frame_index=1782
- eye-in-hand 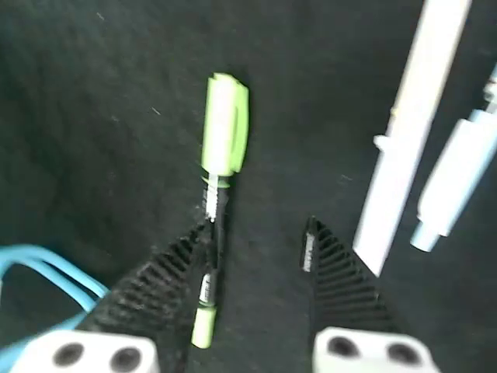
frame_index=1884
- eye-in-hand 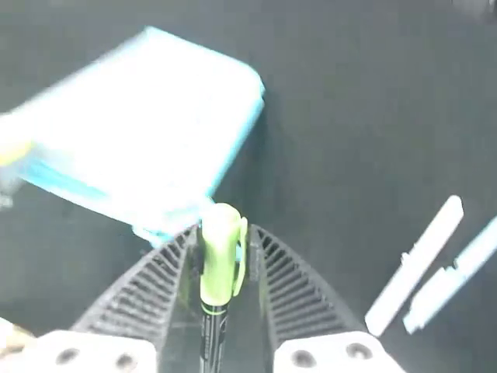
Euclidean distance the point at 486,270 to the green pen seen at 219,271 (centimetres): 29
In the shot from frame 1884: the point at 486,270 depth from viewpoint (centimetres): 32
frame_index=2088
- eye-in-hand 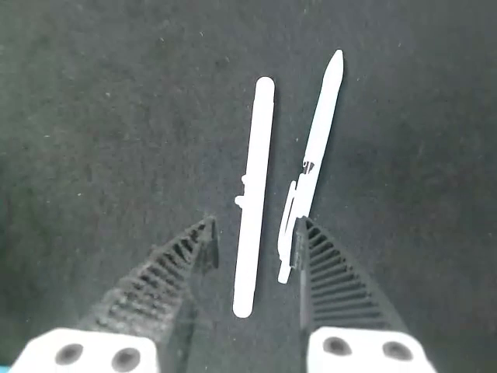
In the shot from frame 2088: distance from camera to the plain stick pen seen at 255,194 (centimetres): 22
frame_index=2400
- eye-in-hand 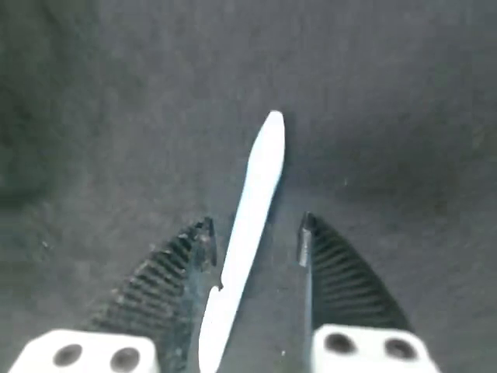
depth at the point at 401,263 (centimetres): 15
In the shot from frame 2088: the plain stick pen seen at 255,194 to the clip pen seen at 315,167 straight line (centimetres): 4
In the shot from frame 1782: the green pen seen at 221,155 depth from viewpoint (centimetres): 15
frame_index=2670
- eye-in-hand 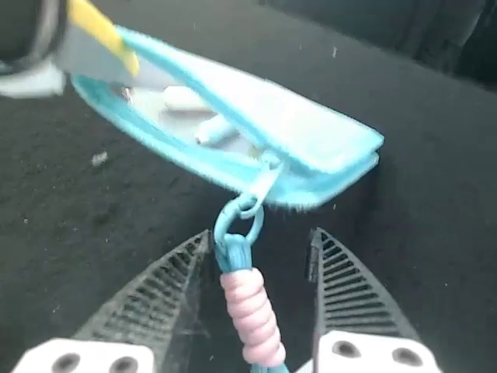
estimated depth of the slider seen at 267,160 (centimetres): 14
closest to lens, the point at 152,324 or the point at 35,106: point at 152,324
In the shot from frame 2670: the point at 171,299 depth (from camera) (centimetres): 9
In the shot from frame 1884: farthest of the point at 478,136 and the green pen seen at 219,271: point at 478,136
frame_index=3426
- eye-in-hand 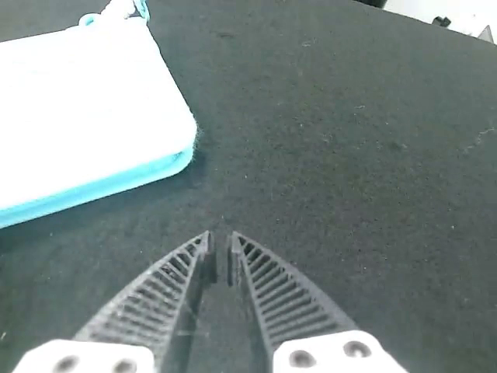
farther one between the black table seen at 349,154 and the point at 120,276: black table seen at 349,154
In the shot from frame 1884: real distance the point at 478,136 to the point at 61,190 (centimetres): 37
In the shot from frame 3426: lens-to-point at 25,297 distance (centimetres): 17
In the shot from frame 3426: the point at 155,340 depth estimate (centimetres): 8
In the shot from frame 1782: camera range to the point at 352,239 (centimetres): 18
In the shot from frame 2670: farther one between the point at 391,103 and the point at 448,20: point at 448,20
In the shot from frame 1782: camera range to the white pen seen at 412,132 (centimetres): 15
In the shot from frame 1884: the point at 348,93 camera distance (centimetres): 36
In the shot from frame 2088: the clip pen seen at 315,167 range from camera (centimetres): 22
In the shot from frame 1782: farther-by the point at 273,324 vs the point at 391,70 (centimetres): 5
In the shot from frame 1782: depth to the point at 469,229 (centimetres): 17
